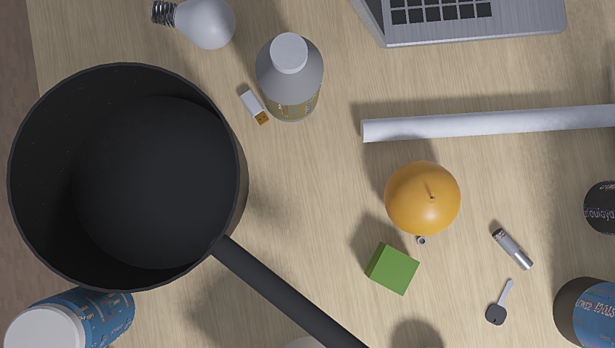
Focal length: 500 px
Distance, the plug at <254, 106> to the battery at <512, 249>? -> Roughly 317mm.
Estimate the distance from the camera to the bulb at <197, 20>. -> Roughly 500mm.
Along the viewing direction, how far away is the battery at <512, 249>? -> Roughly 534mm.
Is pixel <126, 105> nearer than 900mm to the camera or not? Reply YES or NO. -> YES.
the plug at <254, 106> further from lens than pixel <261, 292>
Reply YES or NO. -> YES.
